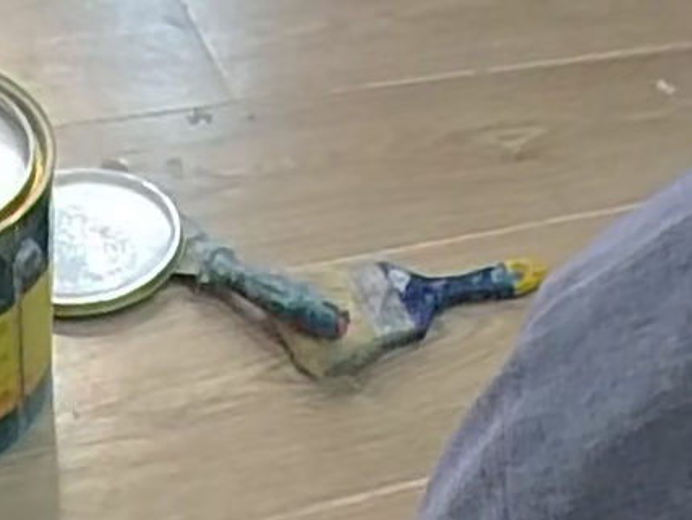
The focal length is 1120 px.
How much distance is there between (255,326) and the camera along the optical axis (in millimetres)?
803

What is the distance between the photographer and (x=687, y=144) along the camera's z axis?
1064 millimetres

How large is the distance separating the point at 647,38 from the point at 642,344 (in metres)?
1.052

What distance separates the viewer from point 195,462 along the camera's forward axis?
2.348ft

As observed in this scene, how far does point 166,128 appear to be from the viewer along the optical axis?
0.966m

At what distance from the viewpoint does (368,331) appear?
79.3 cm

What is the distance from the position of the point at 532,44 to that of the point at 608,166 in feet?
0.669

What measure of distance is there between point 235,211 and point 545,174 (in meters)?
0.276

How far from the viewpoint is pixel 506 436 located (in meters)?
0.215

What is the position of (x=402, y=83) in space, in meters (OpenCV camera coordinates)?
(0.050, -0.160, 1.035)

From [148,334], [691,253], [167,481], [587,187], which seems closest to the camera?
[691,253]

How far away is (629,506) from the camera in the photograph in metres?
0.193

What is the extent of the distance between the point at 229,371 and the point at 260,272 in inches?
3.04

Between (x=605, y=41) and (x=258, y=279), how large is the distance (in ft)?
1.808

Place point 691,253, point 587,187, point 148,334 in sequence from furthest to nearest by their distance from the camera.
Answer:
point 587,187, point 148,334, point 691,253

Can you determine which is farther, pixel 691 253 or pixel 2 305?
pixel 2 305

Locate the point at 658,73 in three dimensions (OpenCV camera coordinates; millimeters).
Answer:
(301, -180, 1131)

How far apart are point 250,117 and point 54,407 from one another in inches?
14.00

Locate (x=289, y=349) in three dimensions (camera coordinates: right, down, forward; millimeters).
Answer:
(-40, 63, 786)

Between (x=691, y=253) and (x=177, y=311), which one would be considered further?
(x=177, y=311)

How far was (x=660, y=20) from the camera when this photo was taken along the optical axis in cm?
121.2

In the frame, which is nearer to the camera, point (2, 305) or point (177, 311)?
point (2, 305)

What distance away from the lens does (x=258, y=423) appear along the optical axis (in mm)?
751
